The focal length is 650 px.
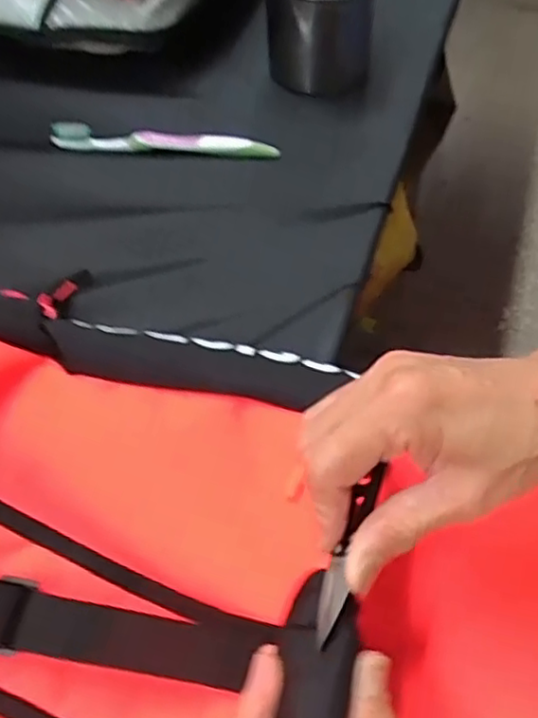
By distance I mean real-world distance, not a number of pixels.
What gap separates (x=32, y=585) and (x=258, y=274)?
0.975 ft

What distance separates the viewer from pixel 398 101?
2.013 feet

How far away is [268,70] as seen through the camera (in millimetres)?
605

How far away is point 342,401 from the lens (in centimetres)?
27.1

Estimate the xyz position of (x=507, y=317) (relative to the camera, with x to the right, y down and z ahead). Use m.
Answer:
(0.513, -0.090, 1.372)

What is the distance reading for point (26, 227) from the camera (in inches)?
21.19

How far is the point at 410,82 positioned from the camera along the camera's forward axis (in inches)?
24.01

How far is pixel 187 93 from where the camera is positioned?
63.9 cm

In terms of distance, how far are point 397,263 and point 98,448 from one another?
0.560m

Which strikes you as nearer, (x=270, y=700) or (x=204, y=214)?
(x=270, y=700)

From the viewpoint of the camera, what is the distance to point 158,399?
15.40 inches

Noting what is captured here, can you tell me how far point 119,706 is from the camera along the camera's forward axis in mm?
300

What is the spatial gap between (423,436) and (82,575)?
188 millimetres

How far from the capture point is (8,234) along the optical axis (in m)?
0.536

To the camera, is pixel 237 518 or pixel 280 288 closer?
pixel 237 518

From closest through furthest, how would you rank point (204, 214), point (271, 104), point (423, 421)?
point (423, 421) < point (204, 214) < point (271, 104)

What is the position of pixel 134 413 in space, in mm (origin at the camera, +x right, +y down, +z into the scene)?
(-77, 31, 388)

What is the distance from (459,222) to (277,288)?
123.5 cm

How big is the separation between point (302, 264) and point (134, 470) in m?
0.231

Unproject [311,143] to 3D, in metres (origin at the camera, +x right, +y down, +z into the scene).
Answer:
(0.037, -0.186, 0.568)

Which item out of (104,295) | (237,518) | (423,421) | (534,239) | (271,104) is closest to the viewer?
(423,421)

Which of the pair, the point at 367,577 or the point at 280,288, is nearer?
the point at 367,577

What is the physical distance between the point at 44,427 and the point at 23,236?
219 millimetres
